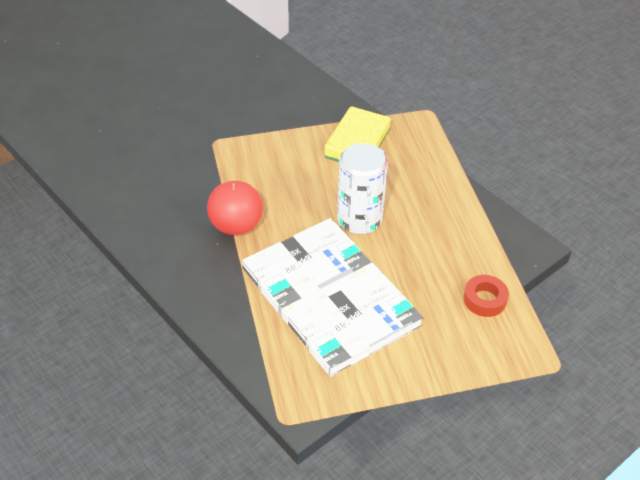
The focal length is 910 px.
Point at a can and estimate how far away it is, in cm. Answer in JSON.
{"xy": [361, 188], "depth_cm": 124.5}
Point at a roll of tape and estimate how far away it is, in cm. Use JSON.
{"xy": [486, 305], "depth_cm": 120.7}
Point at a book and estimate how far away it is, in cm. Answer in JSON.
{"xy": [331, 296], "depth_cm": 121.5}
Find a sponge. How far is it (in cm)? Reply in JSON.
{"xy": [357, 132], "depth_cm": 143.2}
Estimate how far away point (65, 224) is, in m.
2.521
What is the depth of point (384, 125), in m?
1.445
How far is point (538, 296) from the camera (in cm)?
237.4
